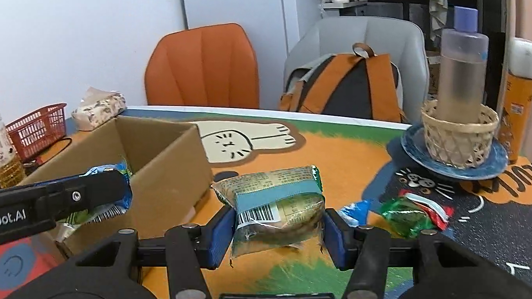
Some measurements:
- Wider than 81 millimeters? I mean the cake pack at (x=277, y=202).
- No
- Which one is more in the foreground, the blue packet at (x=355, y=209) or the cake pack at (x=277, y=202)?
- The cake pack
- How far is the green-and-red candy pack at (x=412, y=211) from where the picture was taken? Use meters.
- 0.260 meters
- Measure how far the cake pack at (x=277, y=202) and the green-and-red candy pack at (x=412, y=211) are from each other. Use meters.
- 0.187 meters
